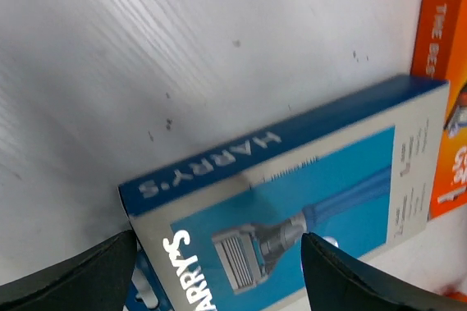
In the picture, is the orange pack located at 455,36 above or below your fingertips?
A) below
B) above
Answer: B) above
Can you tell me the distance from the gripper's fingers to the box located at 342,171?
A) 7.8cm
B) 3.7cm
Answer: A) 7.8cm
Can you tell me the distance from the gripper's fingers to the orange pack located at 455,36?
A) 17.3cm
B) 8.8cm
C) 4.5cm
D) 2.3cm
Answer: A) 17.3cm
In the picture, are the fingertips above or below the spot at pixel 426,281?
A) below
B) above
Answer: B) above
